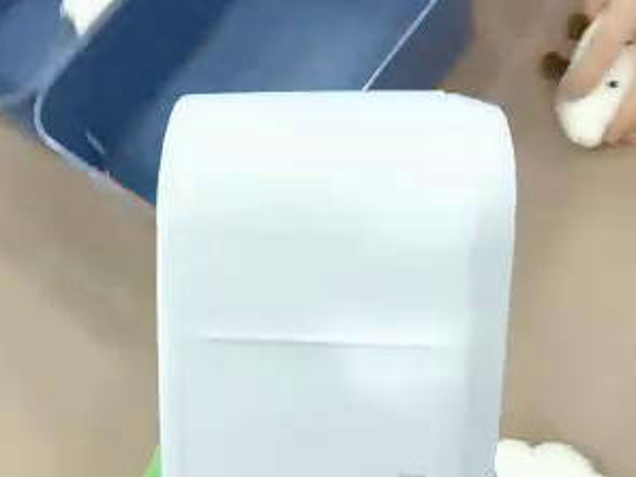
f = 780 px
What is the depth value of point (457, 257)?
a. 35.5 cm
b. 67.9 cm
c. 18.6 cm
d. 9.7 cm

d

So how far away from us is point (485, 285) in this picture?
a. 9.8 cm
b. 4.9 cm
c. 2.5 cm

a

How far is point (392, 392) from where the picture was taken?
a. 9.9 cm
b. 6.4 cm

a

Quick check: how far is point (253, 328) from point (332, 135)?
a. 5.6 cm
b. 1.3 cm
c. 2.7 cm

c

How far does point (632, 174) lie from the point of view of this shot?
a. 143.3 cm
b. 47.9 cm
c. 82.8 cm

b

